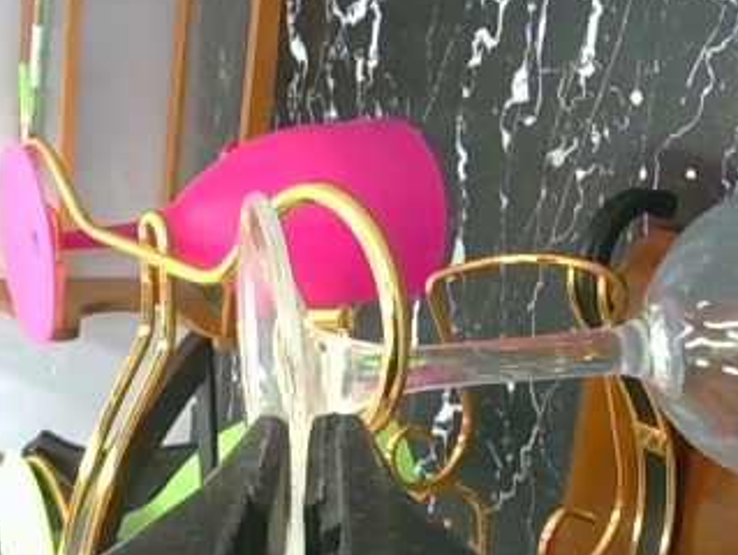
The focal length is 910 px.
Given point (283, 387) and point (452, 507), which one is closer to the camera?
point (283, 387)

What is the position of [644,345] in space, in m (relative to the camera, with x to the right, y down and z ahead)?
(0.058, 0.015, 0.193)

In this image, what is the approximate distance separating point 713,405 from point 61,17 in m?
0.671

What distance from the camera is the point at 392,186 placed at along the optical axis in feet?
1.223

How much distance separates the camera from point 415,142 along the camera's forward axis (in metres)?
0.388

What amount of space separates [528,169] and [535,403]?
0.128 meters

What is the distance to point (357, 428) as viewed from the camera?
13.8 centimetres

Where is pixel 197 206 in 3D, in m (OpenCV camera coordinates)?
(-0.065, -0.027, 0.348)

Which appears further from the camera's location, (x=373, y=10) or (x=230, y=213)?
(x=373, y=10)

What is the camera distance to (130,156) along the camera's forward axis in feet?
2.792

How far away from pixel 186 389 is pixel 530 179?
0.284 metres

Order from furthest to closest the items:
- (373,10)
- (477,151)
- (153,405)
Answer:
(373,10)
(477,151)
(153,405)

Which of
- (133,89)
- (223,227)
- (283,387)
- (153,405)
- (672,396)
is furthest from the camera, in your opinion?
(133,89)

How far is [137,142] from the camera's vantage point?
2.795ft

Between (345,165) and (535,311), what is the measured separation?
177 mm

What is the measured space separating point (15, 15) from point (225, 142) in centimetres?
20.4

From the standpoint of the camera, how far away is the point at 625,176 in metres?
0.446

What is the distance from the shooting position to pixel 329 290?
0.380m

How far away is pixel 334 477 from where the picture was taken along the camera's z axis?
0.368 feet

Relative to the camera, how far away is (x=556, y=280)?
0.486 meters

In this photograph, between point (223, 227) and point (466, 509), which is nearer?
point (223, 227)

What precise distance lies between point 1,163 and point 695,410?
0.266m

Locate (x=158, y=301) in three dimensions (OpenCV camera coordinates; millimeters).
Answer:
(-61, 7, 261)
